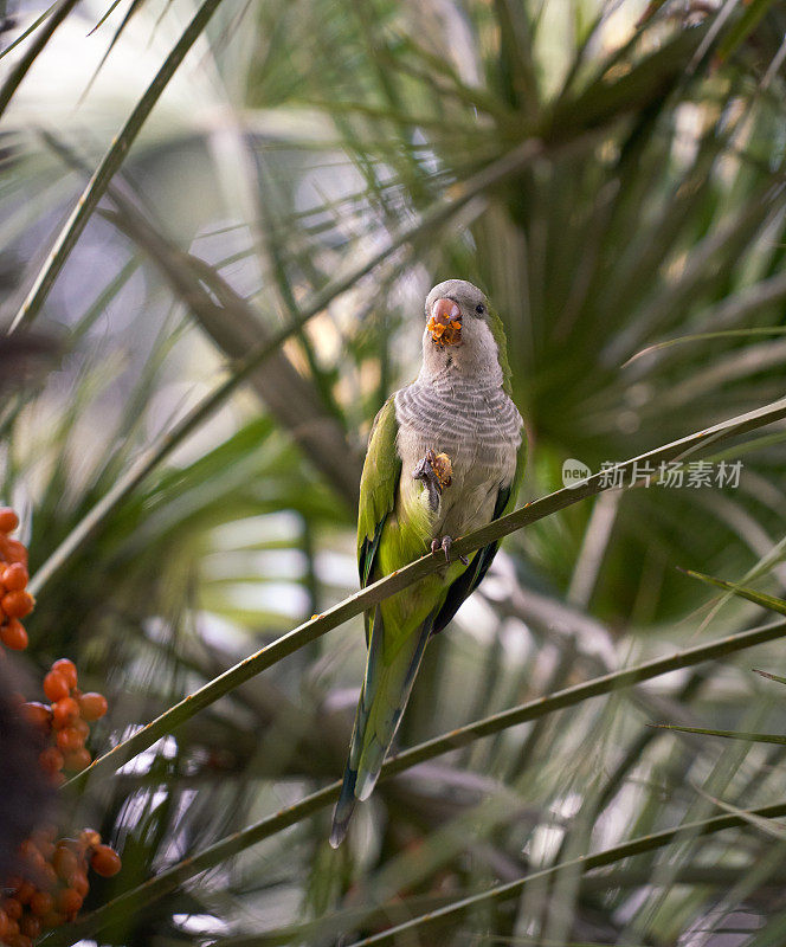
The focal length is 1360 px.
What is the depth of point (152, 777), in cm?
66.8
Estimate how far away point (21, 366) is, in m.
0.504
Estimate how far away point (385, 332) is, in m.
0.764
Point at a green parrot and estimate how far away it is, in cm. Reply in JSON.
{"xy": [430, 507], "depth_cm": 61.7}
